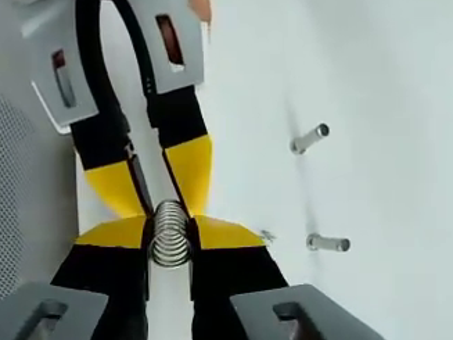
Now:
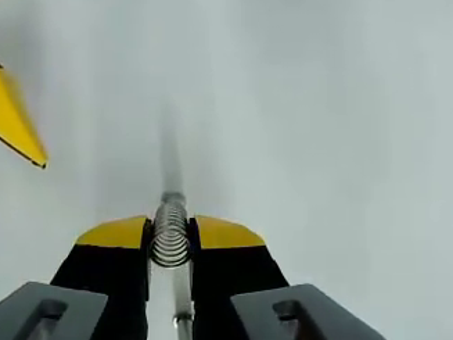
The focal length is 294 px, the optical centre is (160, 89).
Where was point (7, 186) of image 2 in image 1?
hidden
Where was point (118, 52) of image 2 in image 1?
[245, 51]
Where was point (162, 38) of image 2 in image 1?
[272, 43]
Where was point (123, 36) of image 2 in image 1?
[246, 41]
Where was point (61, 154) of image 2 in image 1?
[215, 123]
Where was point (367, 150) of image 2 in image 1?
[407, 113]
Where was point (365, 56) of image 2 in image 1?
[395, 53]
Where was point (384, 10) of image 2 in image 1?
[402, 22]
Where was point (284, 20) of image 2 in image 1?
[343, 31]
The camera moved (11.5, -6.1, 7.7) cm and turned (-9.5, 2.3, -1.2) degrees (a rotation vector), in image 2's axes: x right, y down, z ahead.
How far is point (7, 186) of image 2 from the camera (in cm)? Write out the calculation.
Same point in image 1: hidden, so can't triangulate
Estimated depth: about 19.8 cm
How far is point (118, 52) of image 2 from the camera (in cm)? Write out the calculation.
Same point in image 1: (245, 51)
Lens distortion: small
With the camera's turn undone = (245, 51) rotated by (9.5, -2.3, 1.2) degrees = (236, 2)
Shift in x = 236 - 118 = 118 px
Pixels from centre = 236 - 160 = 76 px
Depth = (focal length * move right - pixels from centre * move ahead) / shift = (294 * 11.5 - 76 * 7.7) / 118 = (3381 - 585.2) / 118 = 2795.8 / 118 = 23.7 cm
